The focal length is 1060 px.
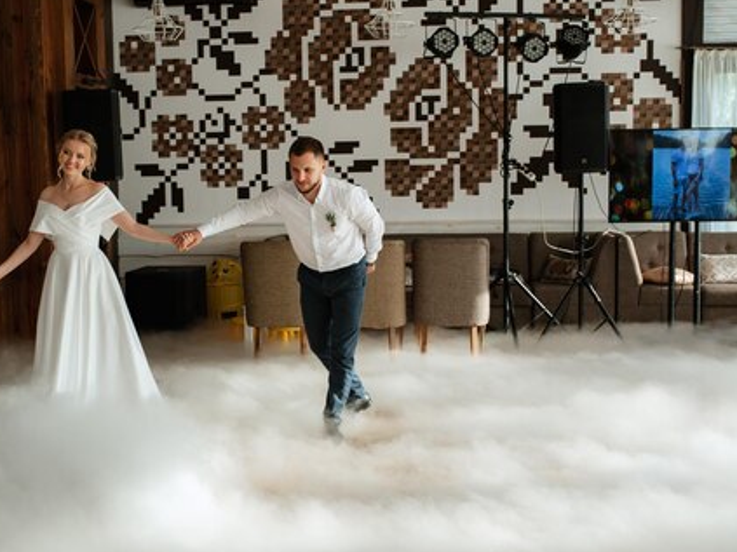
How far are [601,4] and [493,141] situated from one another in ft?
4.40

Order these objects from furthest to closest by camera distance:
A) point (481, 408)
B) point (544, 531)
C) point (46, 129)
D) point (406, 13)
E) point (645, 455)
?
1. point (406, 13)
2. point (46, 129)
3. point (481, 408)
4. point (645, 455)
5. point (544, 531)

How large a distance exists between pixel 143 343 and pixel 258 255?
4.63ft

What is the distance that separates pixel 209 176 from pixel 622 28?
3440mm

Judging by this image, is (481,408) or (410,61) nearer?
(481,408)

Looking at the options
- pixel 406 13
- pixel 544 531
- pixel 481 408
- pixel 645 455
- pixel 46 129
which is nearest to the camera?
pixel 544 531

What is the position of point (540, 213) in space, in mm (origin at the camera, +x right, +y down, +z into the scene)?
(1360, -496, 8395)

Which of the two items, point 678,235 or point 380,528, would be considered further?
point 678,235

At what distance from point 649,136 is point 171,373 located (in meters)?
3.26

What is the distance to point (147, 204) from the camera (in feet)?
27.8

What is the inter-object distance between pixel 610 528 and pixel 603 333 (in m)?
3.81

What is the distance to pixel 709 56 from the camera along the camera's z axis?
821 cm

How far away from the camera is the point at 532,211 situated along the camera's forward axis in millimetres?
8407

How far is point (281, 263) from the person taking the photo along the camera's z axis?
6307 mm

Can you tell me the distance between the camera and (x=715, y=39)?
27.0ft

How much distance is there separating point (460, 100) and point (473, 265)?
236 cm

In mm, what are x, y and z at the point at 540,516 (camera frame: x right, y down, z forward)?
(574, 801, 3559)

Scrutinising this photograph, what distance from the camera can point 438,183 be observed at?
27.6ft

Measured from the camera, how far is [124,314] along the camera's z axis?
454 cm

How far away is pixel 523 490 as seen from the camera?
382 cm

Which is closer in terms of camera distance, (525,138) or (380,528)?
(380,528)

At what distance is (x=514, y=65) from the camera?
833cm

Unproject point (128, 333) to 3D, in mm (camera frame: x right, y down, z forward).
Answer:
(-1041, 249, 4534)
